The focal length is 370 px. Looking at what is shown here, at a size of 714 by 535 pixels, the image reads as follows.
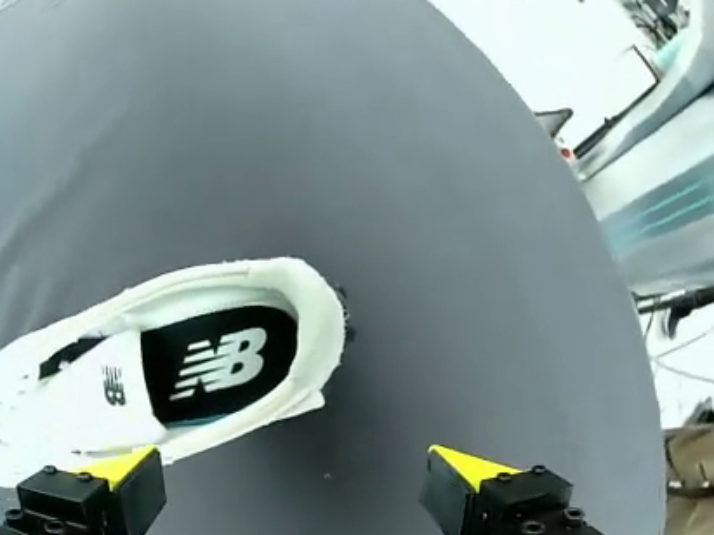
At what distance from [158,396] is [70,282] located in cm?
12.9

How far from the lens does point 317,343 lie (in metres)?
0.132

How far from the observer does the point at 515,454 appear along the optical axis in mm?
243

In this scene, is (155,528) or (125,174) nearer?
(155,528)

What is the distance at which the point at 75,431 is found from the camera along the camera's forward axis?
0.127 m

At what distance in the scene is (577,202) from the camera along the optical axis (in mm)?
327

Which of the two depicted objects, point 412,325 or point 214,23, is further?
point 214,23

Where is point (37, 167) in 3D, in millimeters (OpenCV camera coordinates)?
(-274, -102, 225)

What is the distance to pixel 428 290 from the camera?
0.262m

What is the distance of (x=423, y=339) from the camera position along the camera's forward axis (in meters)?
0.251

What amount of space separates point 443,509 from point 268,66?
34.4 cm

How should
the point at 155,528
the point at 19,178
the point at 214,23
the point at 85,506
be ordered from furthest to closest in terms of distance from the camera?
the point at 214,23, the point at 19,178, the point at 155,528, the point at 85,506

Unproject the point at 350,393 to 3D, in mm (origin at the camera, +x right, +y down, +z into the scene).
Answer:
(-3, 82, 230)

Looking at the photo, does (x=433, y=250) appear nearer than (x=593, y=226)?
Yes

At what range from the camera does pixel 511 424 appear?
0.248 m

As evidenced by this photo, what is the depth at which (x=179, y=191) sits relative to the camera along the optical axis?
24.4 centimetres

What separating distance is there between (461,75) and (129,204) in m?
0.338

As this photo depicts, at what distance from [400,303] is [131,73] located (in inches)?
12.71

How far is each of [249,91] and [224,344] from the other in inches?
8.73

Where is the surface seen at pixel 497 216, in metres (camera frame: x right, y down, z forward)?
(0.120, -0.045, 0.295)

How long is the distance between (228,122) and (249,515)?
0.294m

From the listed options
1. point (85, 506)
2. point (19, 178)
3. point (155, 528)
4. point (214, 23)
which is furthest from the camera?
point (214, 23)

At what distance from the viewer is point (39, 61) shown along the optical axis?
258 millimetres
